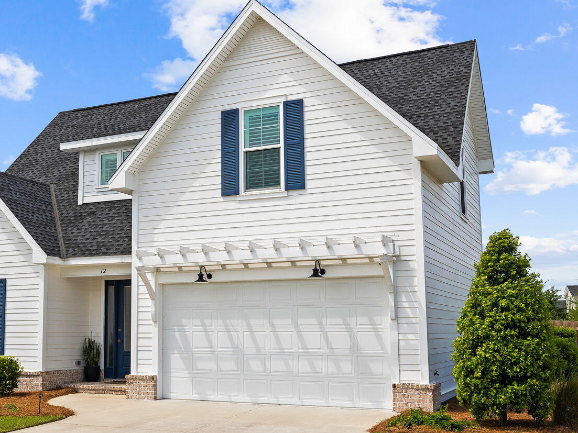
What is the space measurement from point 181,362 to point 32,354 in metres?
4.20

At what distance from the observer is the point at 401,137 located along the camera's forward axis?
547 inches

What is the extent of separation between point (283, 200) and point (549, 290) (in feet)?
99.5

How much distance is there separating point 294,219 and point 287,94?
2.73m

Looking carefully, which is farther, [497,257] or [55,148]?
[55,148]

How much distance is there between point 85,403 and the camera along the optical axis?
1467cm

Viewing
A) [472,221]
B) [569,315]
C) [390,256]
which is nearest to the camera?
[390,256]

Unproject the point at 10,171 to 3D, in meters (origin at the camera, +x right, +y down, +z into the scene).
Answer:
(-9.52, -1.56, 22.54)

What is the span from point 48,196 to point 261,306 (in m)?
8.51

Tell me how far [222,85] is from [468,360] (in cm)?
799

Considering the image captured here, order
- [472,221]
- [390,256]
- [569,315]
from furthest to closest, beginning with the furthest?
1. [569,315]
2. [472,221]
3. [390,256]

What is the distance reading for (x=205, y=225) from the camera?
15158 mm

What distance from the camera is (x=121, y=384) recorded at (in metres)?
16.8

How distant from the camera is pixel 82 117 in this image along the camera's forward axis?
2294 cm

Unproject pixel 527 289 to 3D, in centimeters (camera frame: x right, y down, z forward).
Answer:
(377, 118, 1156)

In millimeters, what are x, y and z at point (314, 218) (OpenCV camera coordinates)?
(505, 34, 14327)

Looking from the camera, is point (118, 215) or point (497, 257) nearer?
point (497, 257)

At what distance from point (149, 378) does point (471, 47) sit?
11051 mm

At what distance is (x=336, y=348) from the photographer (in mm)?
13945

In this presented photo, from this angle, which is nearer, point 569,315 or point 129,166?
point 129,166

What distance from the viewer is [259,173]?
49.2 ft

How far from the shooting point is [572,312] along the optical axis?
50160mm

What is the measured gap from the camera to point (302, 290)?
47.2 ft
